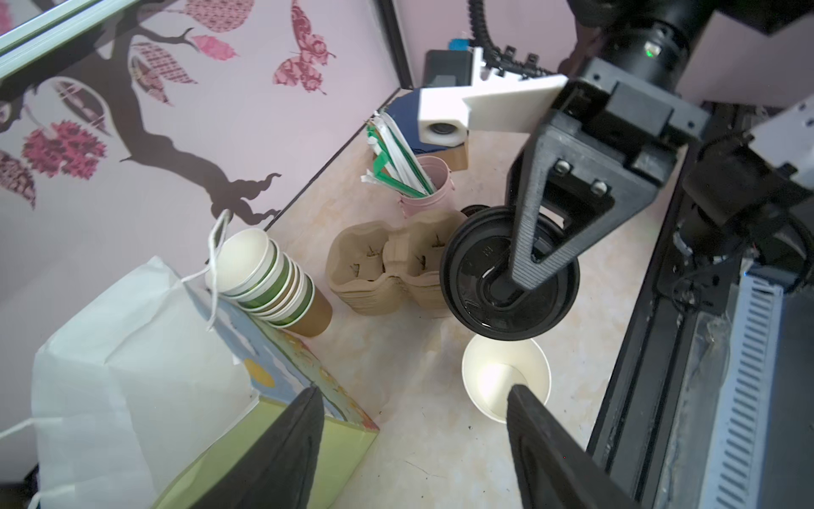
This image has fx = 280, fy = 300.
Question: how far ahead of the gripper tips is the unbraced green-sided paper cup at (493, 373) along its axis
Options: 13.7 cm | 21.1 cm
Answer: 21.1 cm

Question: how far ahead of the gripper tips is the tilted round black plastic lid at (475, 281) along its axis
Options: 6.7 cm | 4.7 cm | 9.6 cm | 3.3 cm
Answer: 9.6 cm

Question: I need to line up with the unbraced green-sided paper cup at (493, 373). How far sideways?
Options: 11.7 cm to the left | 11.7 cm to the right
Answer: 11.7 cm to the right

Question: How should I move, left or right, to get my gripper in line with the tilted round black plastic lid at (475, 281)?
Options: left | right
Answer: right

